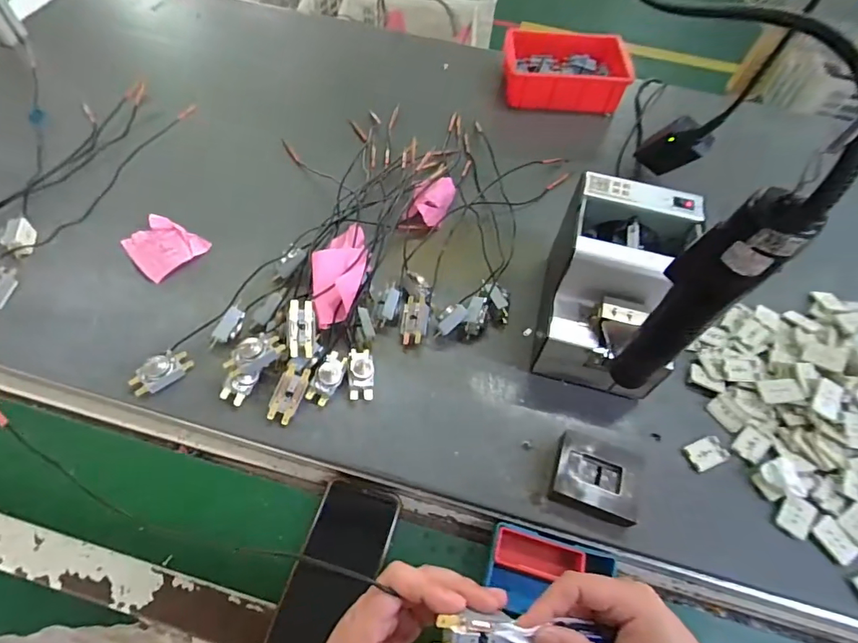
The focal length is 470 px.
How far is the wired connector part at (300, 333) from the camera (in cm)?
49.9
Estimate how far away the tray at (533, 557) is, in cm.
44.7
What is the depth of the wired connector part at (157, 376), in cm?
49.7
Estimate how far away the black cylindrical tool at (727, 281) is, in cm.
32.0
